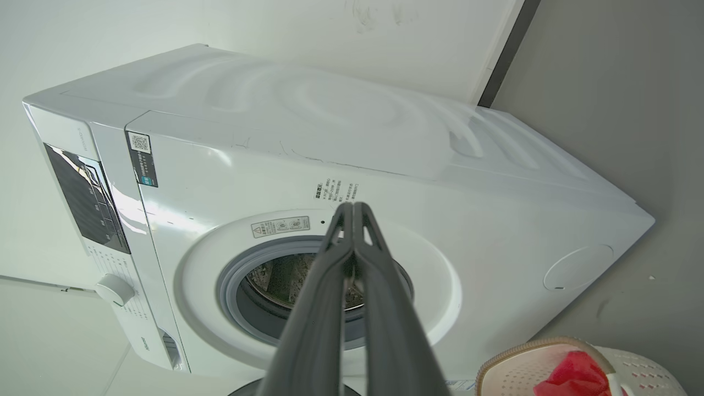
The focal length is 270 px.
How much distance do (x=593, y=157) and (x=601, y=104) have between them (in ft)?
0.343

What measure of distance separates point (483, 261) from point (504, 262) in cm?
3.4

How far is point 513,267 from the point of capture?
1.362 ft

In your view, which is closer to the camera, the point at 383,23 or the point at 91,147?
the point at 91,147

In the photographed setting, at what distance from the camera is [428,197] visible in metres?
0.332

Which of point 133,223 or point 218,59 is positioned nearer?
point 133,223

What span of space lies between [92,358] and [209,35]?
4.059ft

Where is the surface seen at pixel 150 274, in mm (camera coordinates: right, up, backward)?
(-305, -121, -403)

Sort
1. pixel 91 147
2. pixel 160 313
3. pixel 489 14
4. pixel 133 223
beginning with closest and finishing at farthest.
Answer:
1. pixel 91 147
2. pixel 133 223
3. pixel 160 313
4. pixel 489 14

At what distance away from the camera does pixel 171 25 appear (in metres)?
0.743

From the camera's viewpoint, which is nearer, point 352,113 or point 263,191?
point 263,191

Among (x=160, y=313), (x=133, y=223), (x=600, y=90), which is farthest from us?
(x=600, y=90)

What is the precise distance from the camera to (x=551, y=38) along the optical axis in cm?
65.9

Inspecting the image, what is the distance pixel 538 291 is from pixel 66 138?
69.7 centimetres

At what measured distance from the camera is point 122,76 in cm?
37.7

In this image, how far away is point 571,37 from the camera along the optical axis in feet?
1.978

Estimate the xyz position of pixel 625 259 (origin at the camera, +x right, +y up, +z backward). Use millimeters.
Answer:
(456, -107, -430)

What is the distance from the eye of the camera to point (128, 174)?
0.304 metres

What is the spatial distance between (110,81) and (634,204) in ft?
2.624

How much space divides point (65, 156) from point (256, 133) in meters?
0.218

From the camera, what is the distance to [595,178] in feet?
1.560

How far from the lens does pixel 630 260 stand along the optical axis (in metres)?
0.423

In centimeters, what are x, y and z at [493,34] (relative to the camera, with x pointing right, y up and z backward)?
(41.0, 46.4, -76.7)
